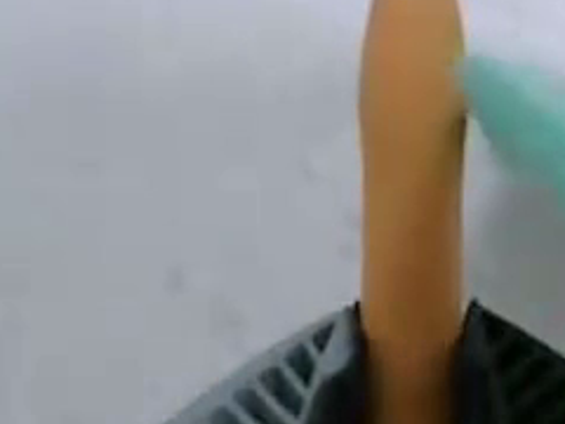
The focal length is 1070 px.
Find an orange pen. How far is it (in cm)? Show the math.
Location: (410, 128)
Edges: (361, 319), (462, 318)
Apparent size = sqrt((462 - 361)^2 + (319 - 318)^2) = 101 px
Physical size: about 1.2 cm
Distance = focal length * physical size / apparent size = 1070 * 1.2 / 101 = 12.7 cm
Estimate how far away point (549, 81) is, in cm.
25.1
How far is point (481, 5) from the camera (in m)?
0.250
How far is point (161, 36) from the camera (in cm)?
25.6
